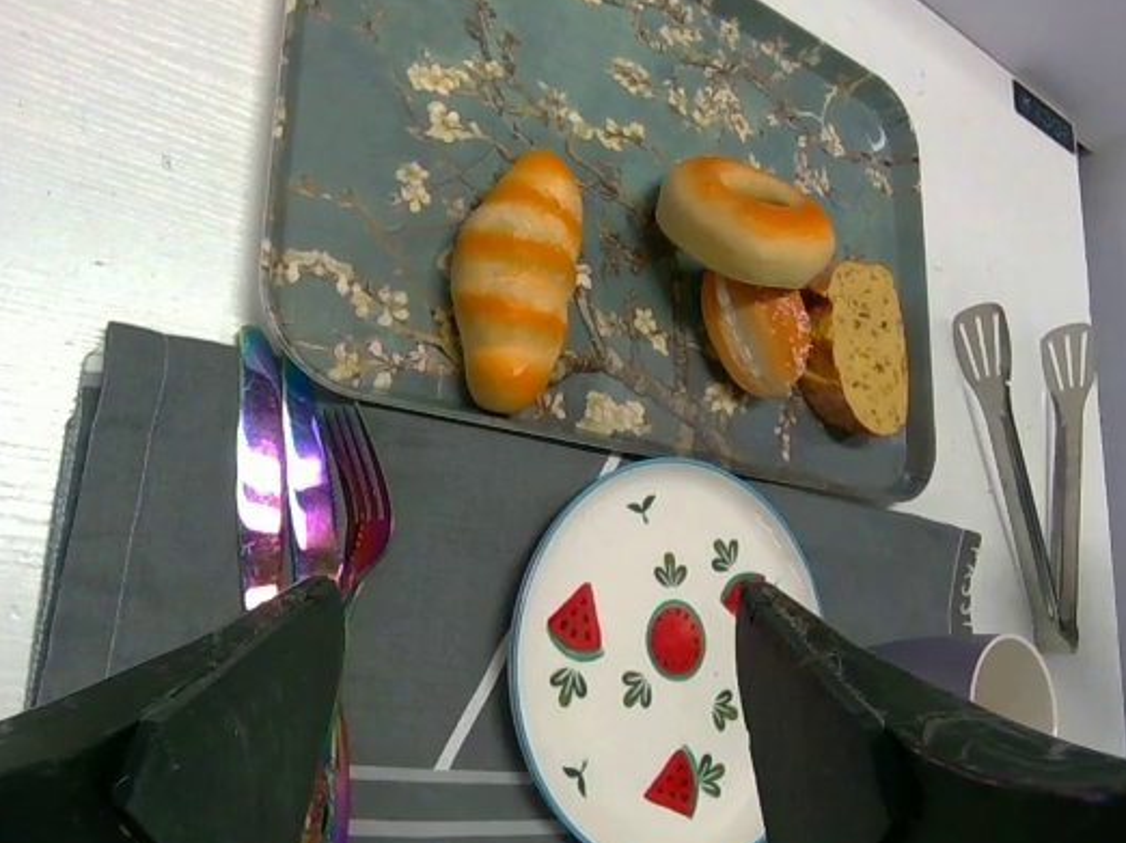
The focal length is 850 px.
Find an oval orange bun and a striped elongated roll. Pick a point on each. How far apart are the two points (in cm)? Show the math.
Oval orange bun: pixel (756, 330), depth ≈ 45.3 cm
Striped elongated roll: pixel (516, 277), depth ≈ 37.4 cm
Gap in the image plane ≈ 12.4 cm
Depth gap = 45.3 - 37.4 = 7.9 cm
Straight-line distance = √(gap in the image plane² + depth gap²) = √(12.4² + 7.9²) = 14.7 cm
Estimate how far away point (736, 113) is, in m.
0.52
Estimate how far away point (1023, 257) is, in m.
0.72
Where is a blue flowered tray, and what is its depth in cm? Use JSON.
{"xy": [367, 151], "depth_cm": 37.9}
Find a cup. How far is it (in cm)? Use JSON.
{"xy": [1004, 675], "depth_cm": 45.4}
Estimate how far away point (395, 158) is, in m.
0.39
